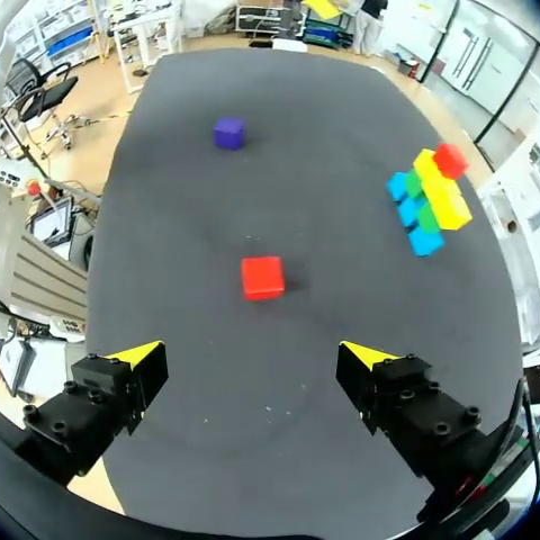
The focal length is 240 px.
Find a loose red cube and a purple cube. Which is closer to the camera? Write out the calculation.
Loose red cube: at (263, 277), depth ~ 19.2 cm
Purple cube: at (228, 133), depth ~ 25.9 cm
Compare the depths: 19.2 < 25.9
Closer: loose red cube
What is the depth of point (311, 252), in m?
0.238
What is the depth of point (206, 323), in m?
0.203
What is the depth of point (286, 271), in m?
0.228
